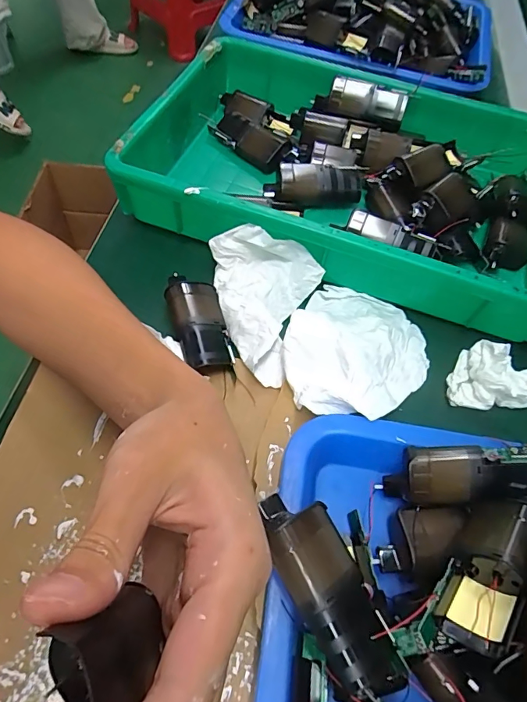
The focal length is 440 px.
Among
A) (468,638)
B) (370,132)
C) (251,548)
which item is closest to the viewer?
(251,548)

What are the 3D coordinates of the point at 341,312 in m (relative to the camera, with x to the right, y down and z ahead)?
(0.062, -0.031, 0.353)

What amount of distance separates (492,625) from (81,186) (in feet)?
3.995

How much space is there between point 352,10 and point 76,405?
24.27 inches

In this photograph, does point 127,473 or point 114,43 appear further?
point 114,43

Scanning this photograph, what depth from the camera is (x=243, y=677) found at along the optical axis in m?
0.230

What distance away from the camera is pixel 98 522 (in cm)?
14.1

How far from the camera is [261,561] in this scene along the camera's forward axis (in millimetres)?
145

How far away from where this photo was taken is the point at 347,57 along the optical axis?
1.783 feet

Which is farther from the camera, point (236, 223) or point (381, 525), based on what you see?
point (236, 223)

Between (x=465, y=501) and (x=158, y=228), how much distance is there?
12.42 inches

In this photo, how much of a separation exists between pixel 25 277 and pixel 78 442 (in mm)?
111

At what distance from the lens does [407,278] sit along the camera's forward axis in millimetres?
328

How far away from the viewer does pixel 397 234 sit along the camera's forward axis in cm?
36.8

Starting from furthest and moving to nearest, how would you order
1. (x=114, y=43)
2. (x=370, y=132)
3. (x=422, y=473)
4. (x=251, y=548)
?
(x=114, y=43) → (x=370, y=132) → (x=422, y=473) → (x=251, y=548)

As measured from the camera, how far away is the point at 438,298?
339 millimetres

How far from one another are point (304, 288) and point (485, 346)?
14.0 cm

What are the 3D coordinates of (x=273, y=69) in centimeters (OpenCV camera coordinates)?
(1.1, -31.2, 48.6)

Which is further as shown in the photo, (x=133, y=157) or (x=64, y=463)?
(x=133, y=157)

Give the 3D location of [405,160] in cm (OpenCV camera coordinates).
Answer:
(12.9, -17.3, 40.0)

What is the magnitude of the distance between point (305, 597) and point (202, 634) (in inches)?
3.89

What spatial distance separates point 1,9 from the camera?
1.335m

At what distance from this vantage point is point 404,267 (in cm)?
31.8
